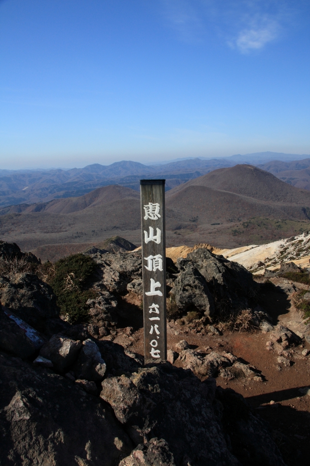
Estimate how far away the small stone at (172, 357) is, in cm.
693.8
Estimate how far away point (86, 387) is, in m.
3.32
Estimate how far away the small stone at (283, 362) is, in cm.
687.5
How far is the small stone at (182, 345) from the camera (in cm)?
741.4
